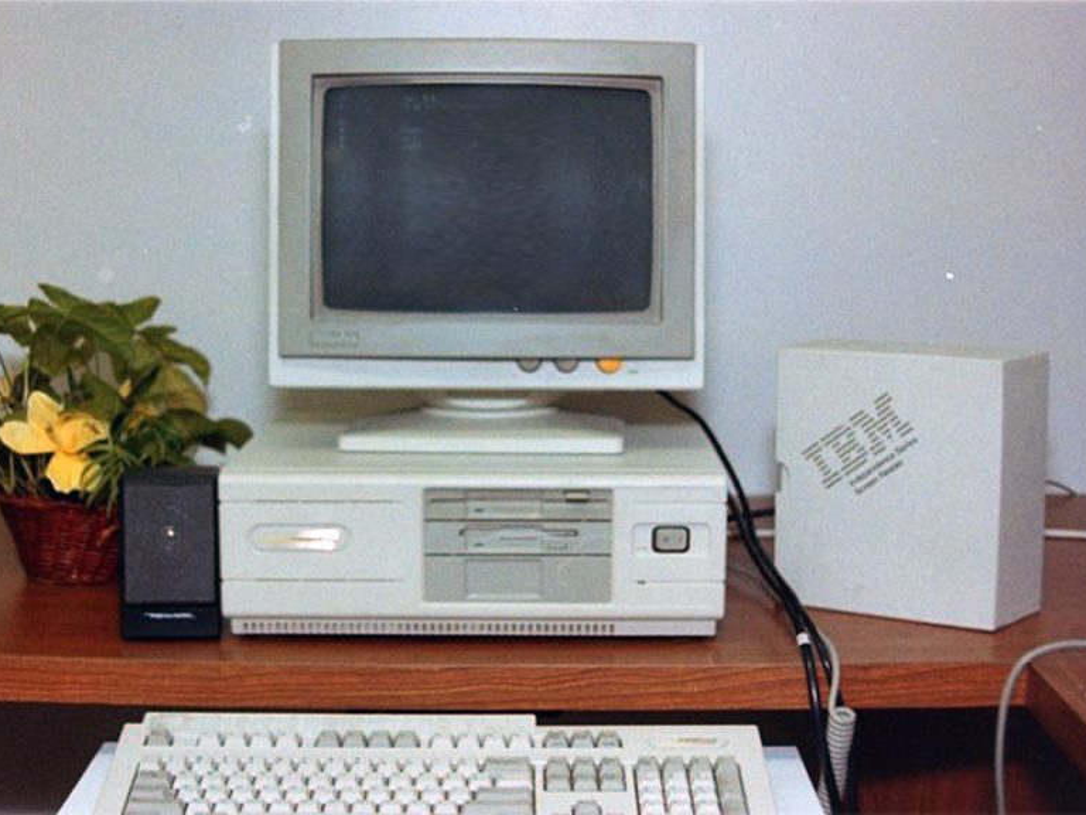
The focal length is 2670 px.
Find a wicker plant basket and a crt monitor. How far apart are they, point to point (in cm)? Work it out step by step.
Wicker plant basket: at (61, 539), depth ≈ 236.9 cm
Crt monitor: at (487, 231), depth ≈ 233.3 cm
Offset across the image ≈ 46.5 cm
Depth offset = 236.9 - 233.3 = 3.6 cm
Distance = sqrt(offset across the image^2 + depth offset^2) = sqrt(46.5^2 + 3.6^2) = 46.6 cm
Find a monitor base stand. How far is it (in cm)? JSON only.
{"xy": [487, 428], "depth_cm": 235.8}
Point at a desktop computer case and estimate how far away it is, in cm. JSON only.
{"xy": [454, 586], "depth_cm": 221.7}
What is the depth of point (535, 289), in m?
2.335
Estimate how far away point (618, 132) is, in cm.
232.3
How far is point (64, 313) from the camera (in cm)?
241.3
